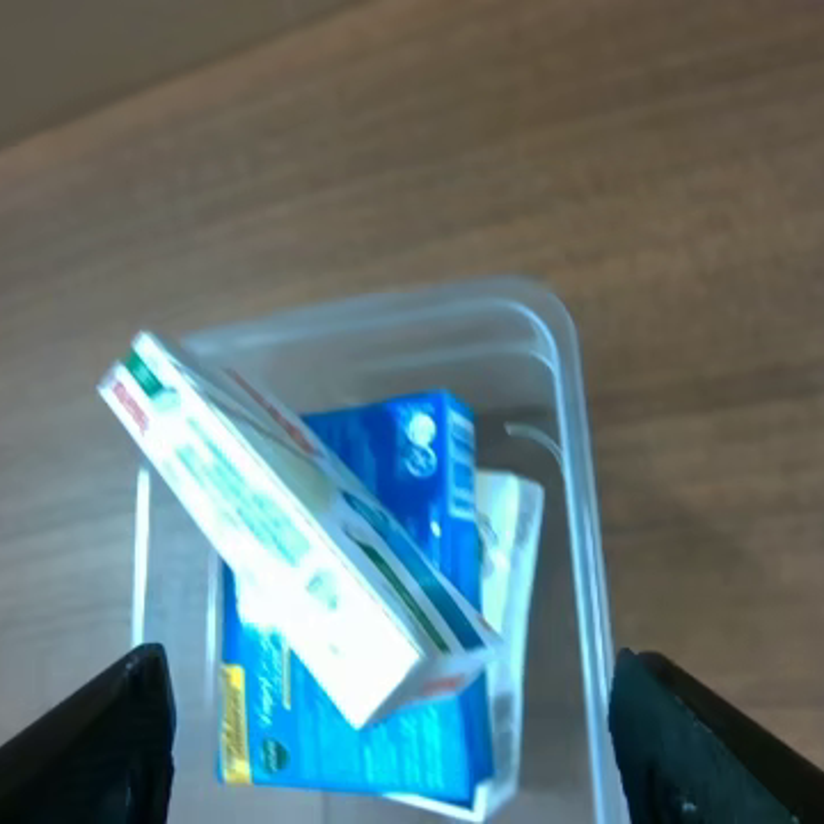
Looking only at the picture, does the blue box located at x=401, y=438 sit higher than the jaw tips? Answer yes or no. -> yes
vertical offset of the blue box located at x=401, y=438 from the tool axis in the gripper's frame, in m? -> down by 0.03m
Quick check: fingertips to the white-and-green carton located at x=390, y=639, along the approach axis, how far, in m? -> approximately 0.05m
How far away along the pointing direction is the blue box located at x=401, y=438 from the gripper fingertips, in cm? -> approximately 13cm
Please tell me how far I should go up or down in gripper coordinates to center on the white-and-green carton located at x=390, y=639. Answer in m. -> down by 0.04m
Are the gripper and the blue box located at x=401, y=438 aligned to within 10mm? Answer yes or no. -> no
